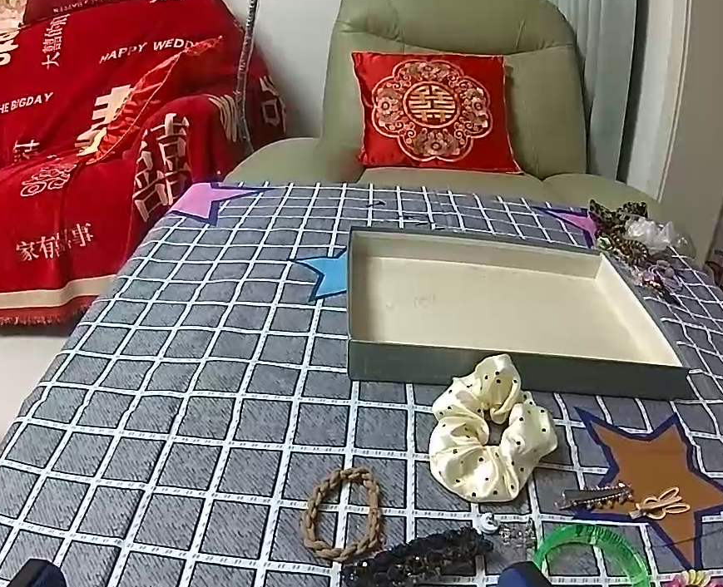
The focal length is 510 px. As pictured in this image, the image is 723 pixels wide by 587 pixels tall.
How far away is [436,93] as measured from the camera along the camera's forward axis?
1.278 metres

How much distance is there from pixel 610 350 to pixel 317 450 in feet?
0.955

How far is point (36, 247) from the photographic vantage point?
117.0 centimetres

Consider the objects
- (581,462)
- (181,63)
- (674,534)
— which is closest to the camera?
(674,534)

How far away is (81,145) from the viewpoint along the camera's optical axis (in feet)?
4.867

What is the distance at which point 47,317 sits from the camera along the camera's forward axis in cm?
125.3

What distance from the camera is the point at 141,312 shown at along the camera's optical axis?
44.1 centimetres

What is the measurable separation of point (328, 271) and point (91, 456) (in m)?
0.297

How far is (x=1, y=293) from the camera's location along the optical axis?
1217 mm

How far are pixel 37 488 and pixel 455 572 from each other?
26.2cm

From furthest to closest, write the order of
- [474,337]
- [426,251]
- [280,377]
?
[426,251] > [474,337] > [280,377]

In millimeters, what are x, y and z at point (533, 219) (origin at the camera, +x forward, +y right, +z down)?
(705, 246, -115)

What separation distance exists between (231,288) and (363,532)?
0.960ft

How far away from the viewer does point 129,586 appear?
0.213 metres

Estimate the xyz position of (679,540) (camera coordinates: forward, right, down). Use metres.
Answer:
(0.259, 0.215, 0.140)

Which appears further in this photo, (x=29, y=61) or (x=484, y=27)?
(x=29, y=61)

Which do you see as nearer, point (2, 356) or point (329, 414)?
point (329, 414)

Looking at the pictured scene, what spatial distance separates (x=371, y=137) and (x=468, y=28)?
51.4 centimetres

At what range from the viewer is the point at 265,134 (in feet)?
5.600

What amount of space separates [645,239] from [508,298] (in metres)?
0.293

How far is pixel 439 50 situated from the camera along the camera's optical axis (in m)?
1.407

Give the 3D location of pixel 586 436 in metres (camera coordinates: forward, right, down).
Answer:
(0.337, 0.166, 0.093)
